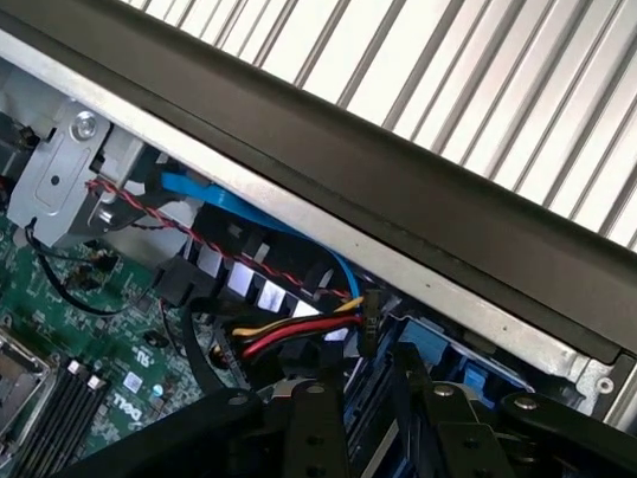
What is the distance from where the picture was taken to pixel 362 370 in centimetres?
18.3

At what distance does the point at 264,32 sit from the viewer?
1.227ft

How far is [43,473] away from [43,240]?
0.669ft

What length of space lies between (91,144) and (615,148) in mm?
338

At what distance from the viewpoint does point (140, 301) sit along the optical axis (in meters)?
0.36

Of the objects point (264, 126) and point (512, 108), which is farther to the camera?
point (512, 108)

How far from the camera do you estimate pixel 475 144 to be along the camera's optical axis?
12.91 inches

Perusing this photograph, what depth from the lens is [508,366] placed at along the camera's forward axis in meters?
0.16

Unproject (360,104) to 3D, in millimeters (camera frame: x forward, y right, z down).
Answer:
(351, 32, -102)

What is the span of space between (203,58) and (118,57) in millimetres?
39

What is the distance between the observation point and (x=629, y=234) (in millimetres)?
300

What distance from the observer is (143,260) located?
0.37 m

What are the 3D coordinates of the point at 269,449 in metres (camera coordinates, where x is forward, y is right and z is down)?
(0.097, -0.010, 0.043)

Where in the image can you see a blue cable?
[229, 205]

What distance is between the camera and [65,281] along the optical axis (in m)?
0.36

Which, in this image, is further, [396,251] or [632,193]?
[632,193]

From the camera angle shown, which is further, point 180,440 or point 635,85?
point 635,85

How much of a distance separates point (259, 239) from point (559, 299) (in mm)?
144
